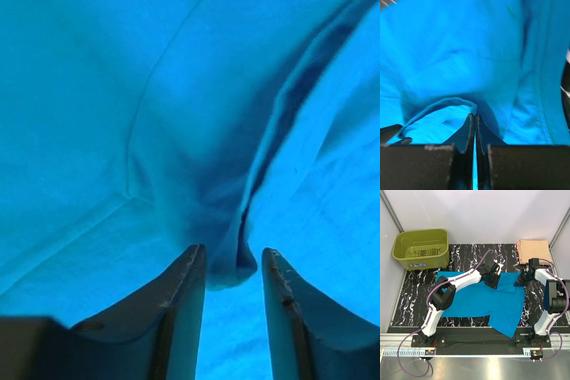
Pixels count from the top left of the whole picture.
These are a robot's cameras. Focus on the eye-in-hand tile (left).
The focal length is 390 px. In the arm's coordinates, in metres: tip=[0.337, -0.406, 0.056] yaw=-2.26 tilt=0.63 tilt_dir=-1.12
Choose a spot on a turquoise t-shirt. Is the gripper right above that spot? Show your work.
Turquoise t-shirt: at (217, 212)
Spot straight below the gripper: (221, 239)
Gap right in the picture: about 0.000 m
Gap up in the picture: about 0.009 m
Picture right, in the arm's axes = (cos(yaw), sin(yaw)) = (cos(-2.26), sin(-2.26)) = (-0.636, -0.772)
Picture up, in the arm's axes = (-sin(yaw), cos(yaw)) = (0.772, -0.636)
Move = gap right * picture right + gap up * picture up = 0.000 * (-0.636, -0.772) + 0.009 * (0.772, -0.636) = (0.007, -0.006) m
Target = tip + move = (0.337, -0.406) + (0.007, -0.006) = (0.344, -0.412) m
Length of the move = sqrt(0.007^2 + (-0.006)^2) = 0.009 m
Lined up (within 0.02 m)? 0.009 < 0.02, so yes
